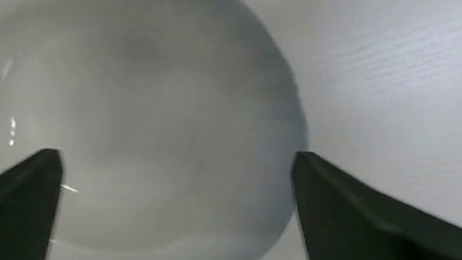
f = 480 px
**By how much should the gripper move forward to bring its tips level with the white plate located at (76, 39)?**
81 mm

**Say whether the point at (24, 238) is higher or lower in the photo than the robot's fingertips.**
lower

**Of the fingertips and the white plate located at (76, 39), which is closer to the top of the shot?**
the white plate located at (76, 39)

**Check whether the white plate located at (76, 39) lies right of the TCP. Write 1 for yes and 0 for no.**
0

